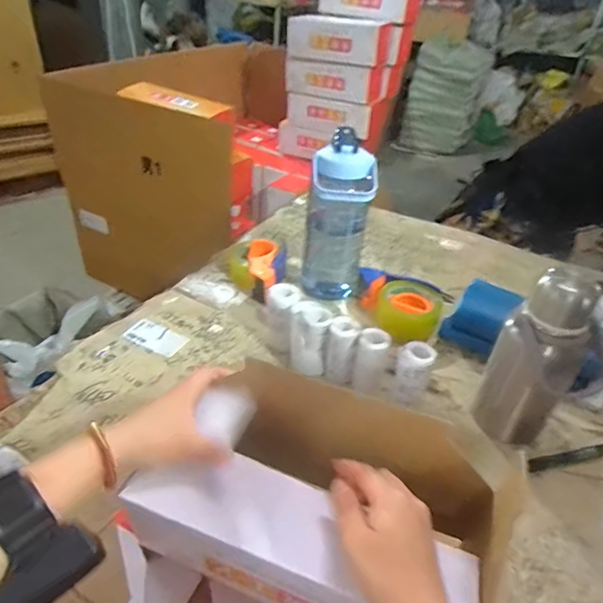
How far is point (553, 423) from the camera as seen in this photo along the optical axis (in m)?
0.64

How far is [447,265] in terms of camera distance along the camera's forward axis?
1.00 m

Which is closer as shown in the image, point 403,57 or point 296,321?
point 296,321

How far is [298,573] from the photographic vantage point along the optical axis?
0.35 m

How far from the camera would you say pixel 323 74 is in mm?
1510

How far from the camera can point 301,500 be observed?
1.249ft

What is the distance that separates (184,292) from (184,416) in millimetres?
471

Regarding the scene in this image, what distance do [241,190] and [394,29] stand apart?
72.2 centimetres

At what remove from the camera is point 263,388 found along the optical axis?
42.1 cm

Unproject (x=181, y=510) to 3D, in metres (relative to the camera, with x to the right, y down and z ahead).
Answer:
(-0.099, 0.174, 0.381)

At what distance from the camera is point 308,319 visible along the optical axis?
2.251 feet

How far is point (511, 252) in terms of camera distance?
1064 millimetres

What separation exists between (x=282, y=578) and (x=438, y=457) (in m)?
0.17

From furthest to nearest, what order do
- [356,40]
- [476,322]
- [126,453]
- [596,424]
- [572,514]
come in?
1. [356,40]
2. [476,322]
3. [596,424]
4. [572,514]
5. [126,453]

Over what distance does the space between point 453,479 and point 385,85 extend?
145.4 cm

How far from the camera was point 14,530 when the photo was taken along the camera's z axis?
12.77 inches

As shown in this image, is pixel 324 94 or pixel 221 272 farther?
pixel 324 94

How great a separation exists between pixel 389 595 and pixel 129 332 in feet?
1.94

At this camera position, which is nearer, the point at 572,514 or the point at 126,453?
the point at 126,453

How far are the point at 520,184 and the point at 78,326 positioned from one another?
4.260 ft

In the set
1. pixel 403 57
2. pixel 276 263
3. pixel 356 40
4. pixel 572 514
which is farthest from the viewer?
pixel 403 57

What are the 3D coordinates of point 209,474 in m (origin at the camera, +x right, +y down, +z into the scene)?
(-0.080, 0.150, 0.397)

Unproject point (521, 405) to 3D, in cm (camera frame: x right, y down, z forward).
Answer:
(29.1, 13.8, 60.5)
